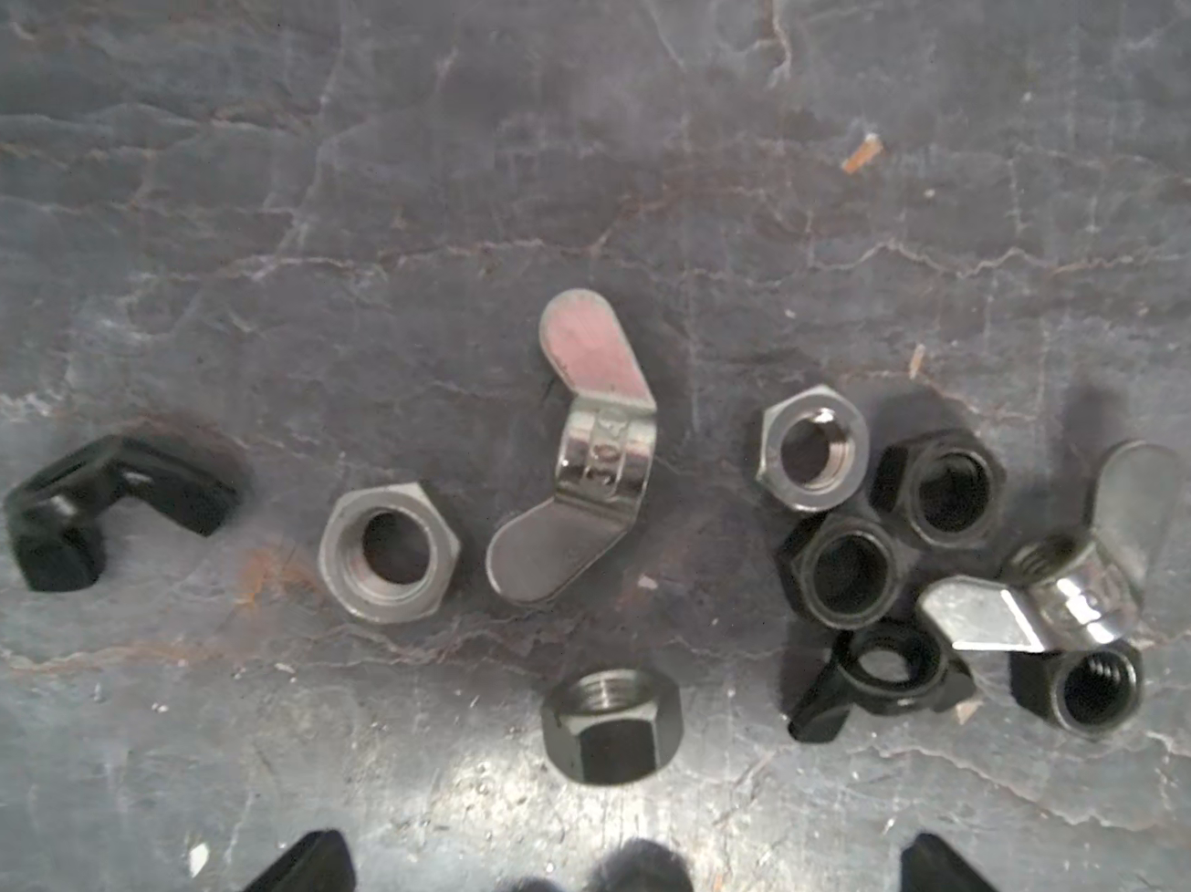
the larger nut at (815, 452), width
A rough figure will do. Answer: 2 centimeters.
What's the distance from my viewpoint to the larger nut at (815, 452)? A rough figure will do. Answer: 12 centimeters.
